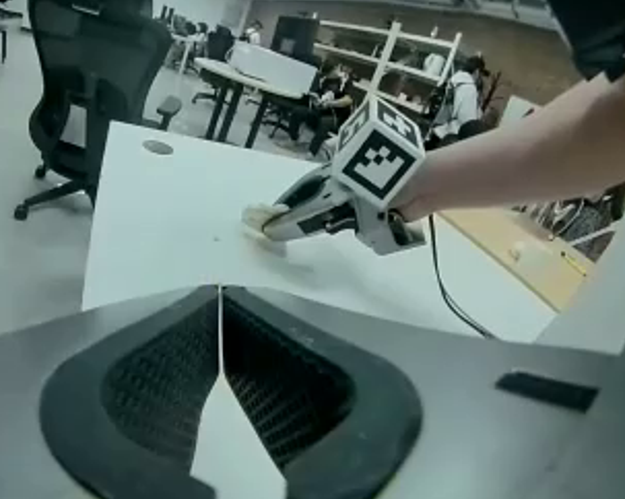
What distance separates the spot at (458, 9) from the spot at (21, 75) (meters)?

5.5 m

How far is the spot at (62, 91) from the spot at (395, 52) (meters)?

4.5 m

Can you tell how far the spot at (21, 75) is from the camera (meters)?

1.9 m

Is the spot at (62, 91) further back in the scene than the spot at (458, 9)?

no

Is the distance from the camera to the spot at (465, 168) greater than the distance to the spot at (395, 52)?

no

